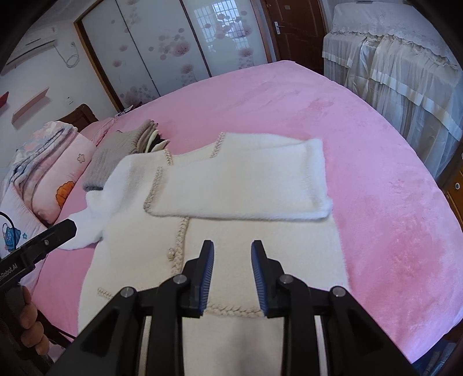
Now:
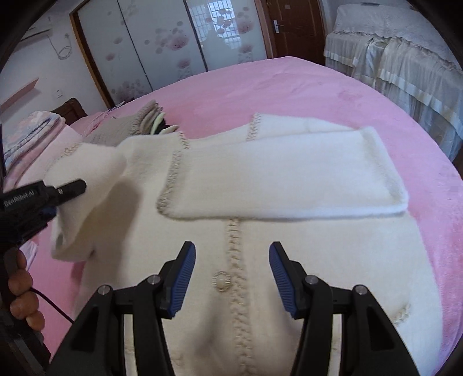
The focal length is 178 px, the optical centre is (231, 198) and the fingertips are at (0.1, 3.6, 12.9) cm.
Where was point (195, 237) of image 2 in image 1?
[163, 228]
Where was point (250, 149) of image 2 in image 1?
[212, 164]
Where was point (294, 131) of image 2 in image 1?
[248, 147]
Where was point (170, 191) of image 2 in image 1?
[152, 197]
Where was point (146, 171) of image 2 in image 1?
[139, 181]
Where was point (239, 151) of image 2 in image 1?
[204, 166]
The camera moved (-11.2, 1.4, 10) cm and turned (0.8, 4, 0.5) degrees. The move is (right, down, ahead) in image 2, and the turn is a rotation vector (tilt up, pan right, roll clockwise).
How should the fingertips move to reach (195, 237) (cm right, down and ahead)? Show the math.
Same point in image 1: (163, 228)
Lens distortion: too large to triangulate
Depth ≈ 21.7 cm
Right of the camera = (x - centre x) * depth / focal length = (195 - 231) * 21.7 / 178 = -4.4 cm
Down from the camera = (y - centre y) * depth / focal length = (237 - 198) * 21.7 / 178 = 4.8 cm
Offset = (right, down, depth) - fingertips = (-4.4, 4.8, 21.7) - (0.1, 3.6, 12.9) = (-4.5, 1.2, 8.8) cm
Would closing now pinch that exact spot? no
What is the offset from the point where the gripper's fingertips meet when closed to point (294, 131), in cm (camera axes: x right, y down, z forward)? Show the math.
Same point in image 1: (248, 147)
Lens distortion: too large to triangulate
Depth ≈ 30.4 cm
Right of the camera ≈ 11.9 cm
Down from the camera ≈ -12.9 cm
Offset = (right, down, depth) - fingertips = (11.9, -12.9, 30.4) - (0.1, 3.6, 12.9) = (11.8, -16.5, 17.5) cm
Would closing now pinch that exact spot? no
